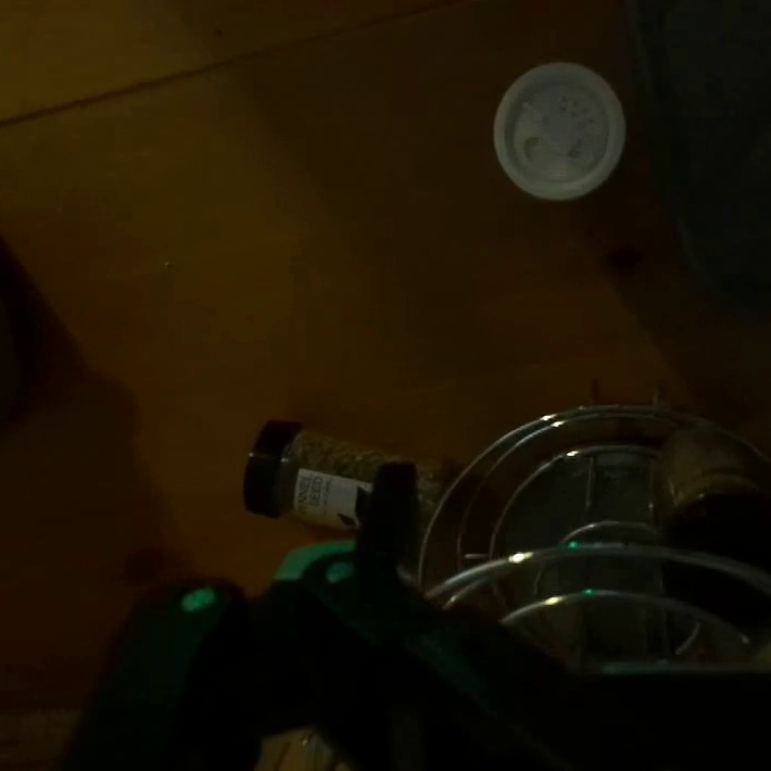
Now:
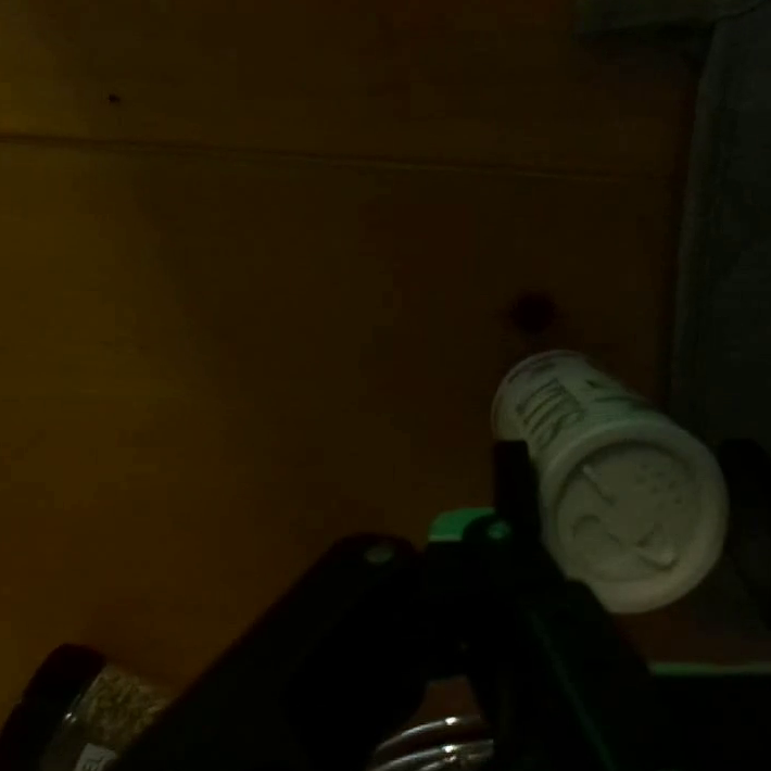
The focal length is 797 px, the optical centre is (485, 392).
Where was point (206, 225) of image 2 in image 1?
[295, 102]
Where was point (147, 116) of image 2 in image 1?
[239, 38]
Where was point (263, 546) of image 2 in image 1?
[389, 329]
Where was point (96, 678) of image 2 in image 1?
[296, 435]
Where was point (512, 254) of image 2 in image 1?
[507, 57]
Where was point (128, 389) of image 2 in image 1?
[274, 235]
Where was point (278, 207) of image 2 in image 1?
[337, 75]
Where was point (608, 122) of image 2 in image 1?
out of view
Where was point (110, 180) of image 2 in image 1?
[228, 90]
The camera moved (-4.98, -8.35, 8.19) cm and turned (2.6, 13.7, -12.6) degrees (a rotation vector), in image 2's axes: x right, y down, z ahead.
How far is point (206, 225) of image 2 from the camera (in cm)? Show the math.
In image 1: (295, 102)
Lens distortion: small
Without the rotation = (295, 102) rotated by (-2.6, -13.7, 12.6) degrees = (156, 63)
Disparity in y = 63 - 225 = -162 px
Pixels from centre = 63 - 392 = -329 px
Depth = (focal length × move down - pixels from centre × move ahead) / disparity = (797 × (-8.35) - (-329) × 8.19) / (-162) = (-6654.95 - (-2694.51)) / (-162) = -3960.44 / (-162) = 24.4 cm
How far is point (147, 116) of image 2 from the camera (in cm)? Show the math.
In image 1: (239, 38)
Lens distortion: small
Without the rotation = (239, 38) rotated by (-2.6, -13.7, 12.6) degrees = (109, -21)
Disparity in y = -21 - 116 = -137 px
Pixels from centre = -21 - 392 = -413 px
Depth = (focal length × move down - pixels from centre × move ahead) / disparity = (797 × (-8.35) - (-413) × 8.19) / (-137) = (-6654.95 - (-3382.47)) / (-137) = -3272.48 / (-137) = 23.9 cm
